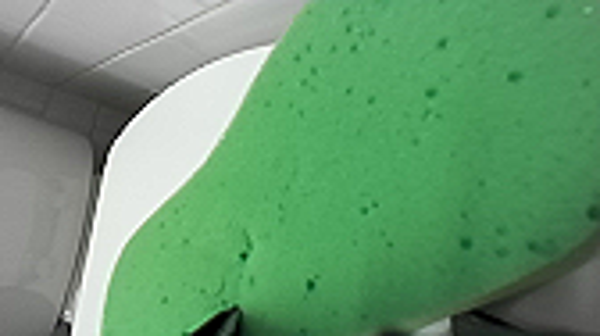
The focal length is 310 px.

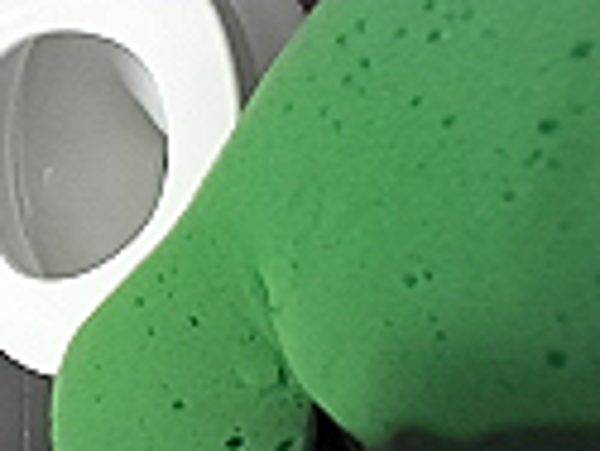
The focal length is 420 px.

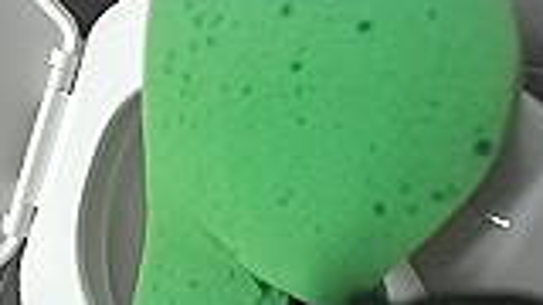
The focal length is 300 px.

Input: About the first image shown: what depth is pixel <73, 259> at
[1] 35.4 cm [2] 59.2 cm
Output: 1
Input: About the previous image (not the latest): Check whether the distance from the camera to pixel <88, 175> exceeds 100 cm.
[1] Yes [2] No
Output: 2
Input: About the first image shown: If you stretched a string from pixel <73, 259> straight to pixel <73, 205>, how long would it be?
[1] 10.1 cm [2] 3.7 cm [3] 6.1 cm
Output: 3
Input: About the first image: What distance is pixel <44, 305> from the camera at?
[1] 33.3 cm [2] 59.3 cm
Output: 1
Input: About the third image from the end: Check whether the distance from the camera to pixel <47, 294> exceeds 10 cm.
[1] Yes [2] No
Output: 1
